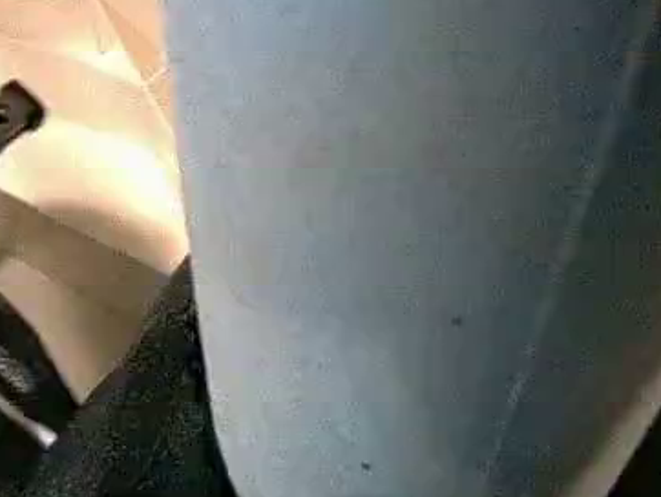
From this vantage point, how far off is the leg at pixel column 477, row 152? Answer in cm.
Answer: 4.4 centimeters
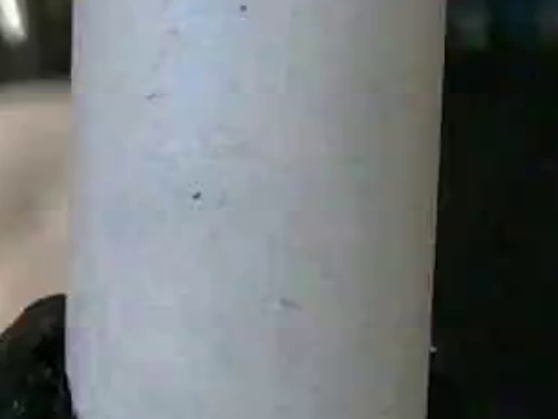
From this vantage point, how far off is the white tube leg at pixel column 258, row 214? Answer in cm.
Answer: 6.9 centimeters
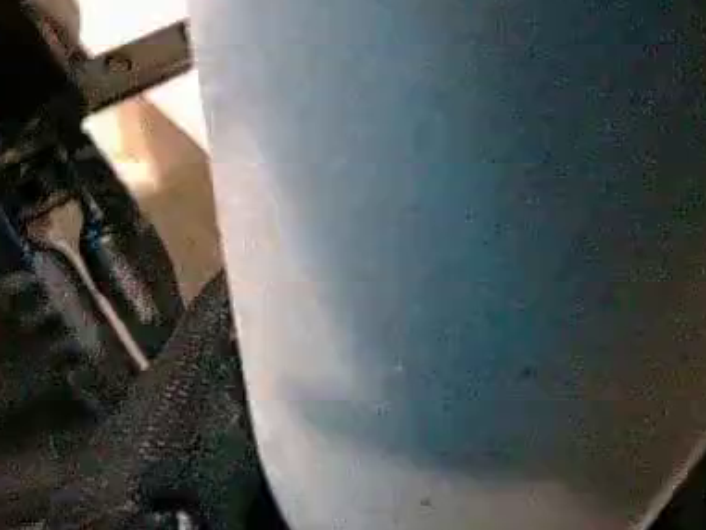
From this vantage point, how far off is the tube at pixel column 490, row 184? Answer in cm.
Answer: 4.1 centimeters
